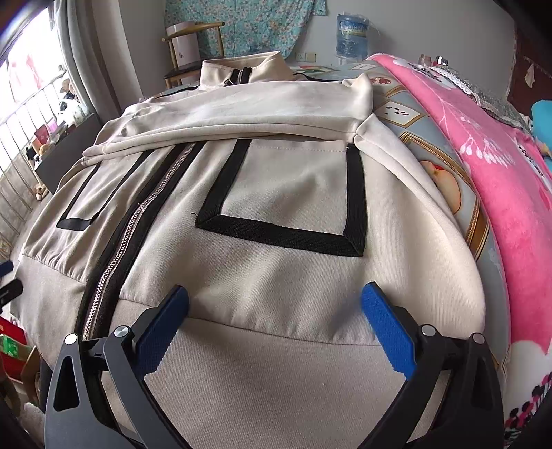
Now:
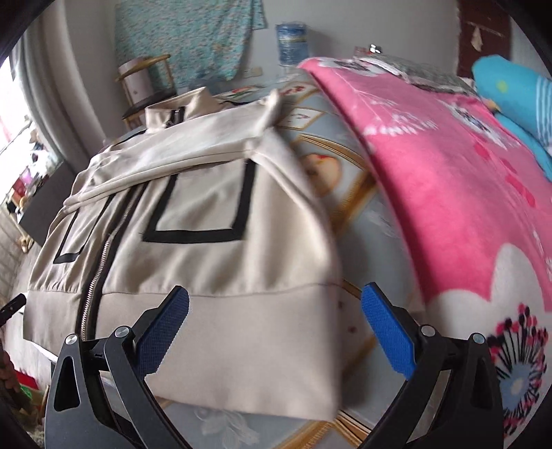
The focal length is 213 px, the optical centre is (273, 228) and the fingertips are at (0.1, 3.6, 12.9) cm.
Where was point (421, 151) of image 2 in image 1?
[514, 188]
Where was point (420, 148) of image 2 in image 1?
[513, 184]
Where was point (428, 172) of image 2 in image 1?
[521, 213]
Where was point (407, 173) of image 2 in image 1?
[503, 209]
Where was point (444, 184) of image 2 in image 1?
[533, 231]
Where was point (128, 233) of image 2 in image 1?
[169, 208]
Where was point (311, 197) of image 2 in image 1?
[451, 216]
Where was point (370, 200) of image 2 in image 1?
[487, 234]
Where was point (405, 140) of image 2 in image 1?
[499, 171]
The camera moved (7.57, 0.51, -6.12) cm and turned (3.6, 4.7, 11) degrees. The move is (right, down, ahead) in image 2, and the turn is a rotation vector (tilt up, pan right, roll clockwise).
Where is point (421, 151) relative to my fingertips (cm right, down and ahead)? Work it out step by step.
In image 1: (514, 188)
Lens distortion: too large to triangulate
Depth by eye ≈ 20.5 cm
Right of the camera ≈ 18.4 cm
Down from the camera ≈ -9.6 cm
From the fingertips = (right, down, depth) - fingertips = (18.4, -9.6, 20.5) - (0.1, 3.6, 12.9) = (18.3, -13.2, 7.6) cm
Is that point where the fingertips would close? no
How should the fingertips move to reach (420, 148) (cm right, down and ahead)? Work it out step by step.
In image 1: (513, 184)
Lens distortion: too large to triangulate
Depth by eye ≈ 20.8 cm
Right of the camera ≈ 18.7 cm
Down from the camera ≈ -10.1 cm
From the fingertips = (right, down, depth) - fingertips = (18.7, -10.1, 20.8) - (0.1, 3.6, 12.9) = (18.6, -13.7, 7.9) cm
Is that point where the fingertips would close? no
